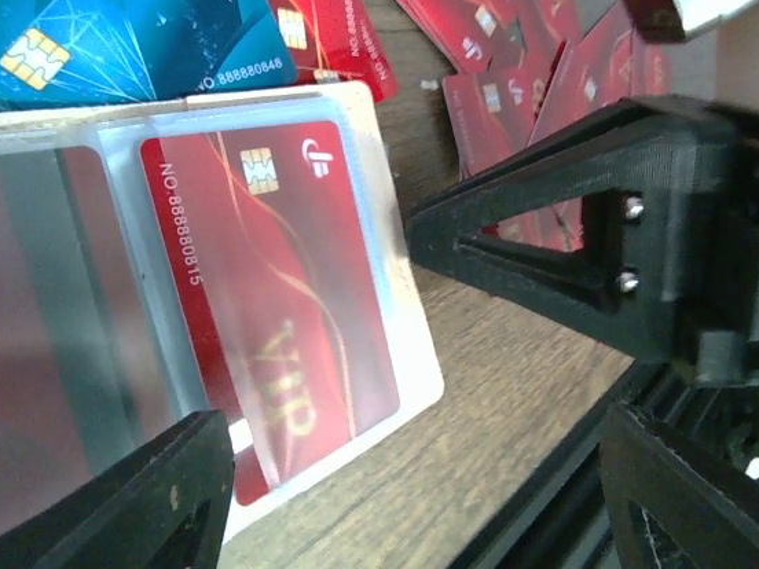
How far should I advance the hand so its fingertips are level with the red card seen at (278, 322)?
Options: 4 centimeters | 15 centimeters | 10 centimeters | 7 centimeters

4 centimeters

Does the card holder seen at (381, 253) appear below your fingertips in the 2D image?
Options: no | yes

no

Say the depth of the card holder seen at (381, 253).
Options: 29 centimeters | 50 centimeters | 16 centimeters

16 centimeters

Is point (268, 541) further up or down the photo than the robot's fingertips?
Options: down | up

down

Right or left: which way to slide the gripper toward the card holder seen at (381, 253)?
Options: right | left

left

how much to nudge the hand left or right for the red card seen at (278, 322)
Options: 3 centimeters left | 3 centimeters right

3 centimeters left

